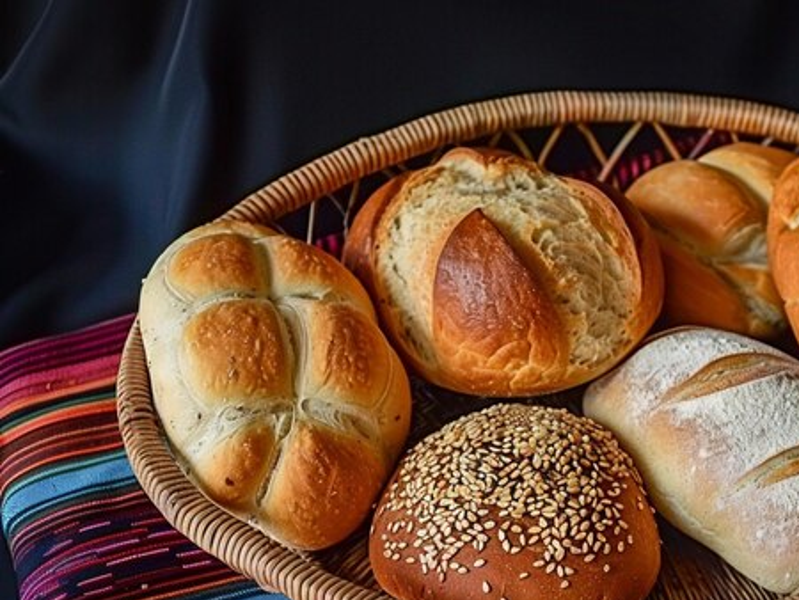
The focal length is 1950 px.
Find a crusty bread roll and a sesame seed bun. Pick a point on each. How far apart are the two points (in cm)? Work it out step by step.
Crusty bread roll: at (274, 378), depth ≈ 78.8 cm
Sesame seed bun: at (519, 521), depth ≈ 76.2 cm
Offset in the image plane ≈ 11.4 cm
Depth offset = 78.8 − 76.2 = 2.6 cm
Total distance = √(offset in the image plane² + depth offset²) = √(11.4² + 2.6²) = 11.7 cm
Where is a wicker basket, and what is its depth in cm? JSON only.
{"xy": [693, 583], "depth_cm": 81.0}
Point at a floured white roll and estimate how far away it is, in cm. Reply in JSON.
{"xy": [748, 457], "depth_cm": 79.3}
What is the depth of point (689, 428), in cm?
80.9
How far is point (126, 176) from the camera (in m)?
1.046
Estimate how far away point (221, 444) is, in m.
0.775
